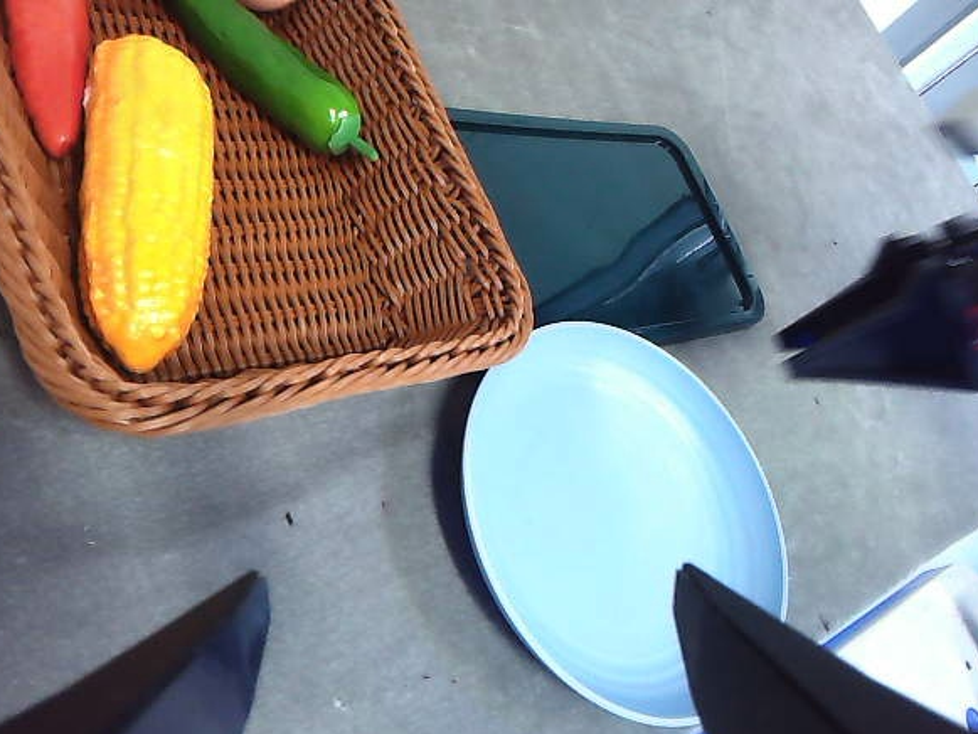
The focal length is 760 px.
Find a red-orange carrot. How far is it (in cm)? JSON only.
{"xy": [49, 58], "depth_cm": 29.2}
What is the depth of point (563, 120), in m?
0.515
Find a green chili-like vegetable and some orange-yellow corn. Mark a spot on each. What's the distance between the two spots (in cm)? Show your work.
Green chili-like vegetable: pixel (278, 76), depth ≈ 34.8 cm
Orange-yellow corn: pixel (147, 192), depth ≈ 26.7 cm
Offset across the image ≈ 7.9 cm
Depth offset = 34.8 - 26.7 = 8.1 cm
Total distance = √(offset across the image² + depth offset²) = √(7.9² + 8.1²) = 11.3 cm
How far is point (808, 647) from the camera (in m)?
0.092
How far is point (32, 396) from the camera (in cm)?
27.6
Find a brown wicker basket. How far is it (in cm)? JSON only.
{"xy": [345, 253], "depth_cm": 36.3}
